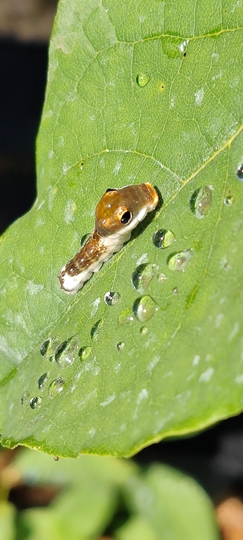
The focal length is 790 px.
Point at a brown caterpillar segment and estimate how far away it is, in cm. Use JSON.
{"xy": [109, 231], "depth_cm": 11.1}
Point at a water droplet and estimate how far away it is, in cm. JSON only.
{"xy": [67, 352], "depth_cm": 11.4}
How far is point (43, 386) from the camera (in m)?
0.116
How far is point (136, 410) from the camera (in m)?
0.100
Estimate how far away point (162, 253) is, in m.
0.107
